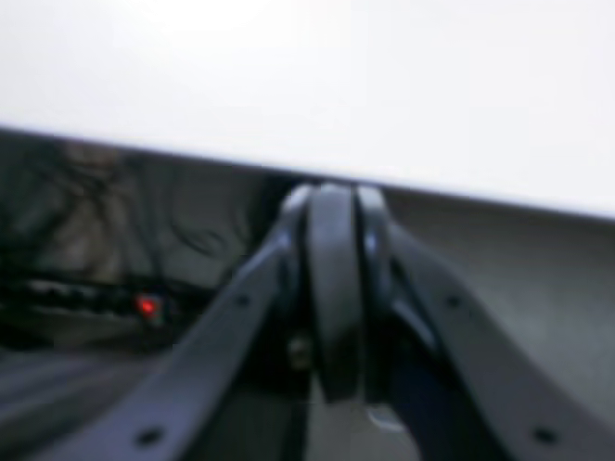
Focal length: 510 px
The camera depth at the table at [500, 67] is 164 mm.
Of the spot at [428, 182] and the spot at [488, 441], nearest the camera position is the spot at [488, 441].
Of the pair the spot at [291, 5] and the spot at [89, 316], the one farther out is the spot at [89, 316].
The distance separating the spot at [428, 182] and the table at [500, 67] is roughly 44 mm.
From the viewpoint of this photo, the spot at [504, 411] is 59 mm away.
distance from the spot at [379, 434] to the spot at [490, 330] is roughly 845 mm
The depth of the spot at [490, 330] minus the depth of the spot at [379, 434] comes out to -770 mm.
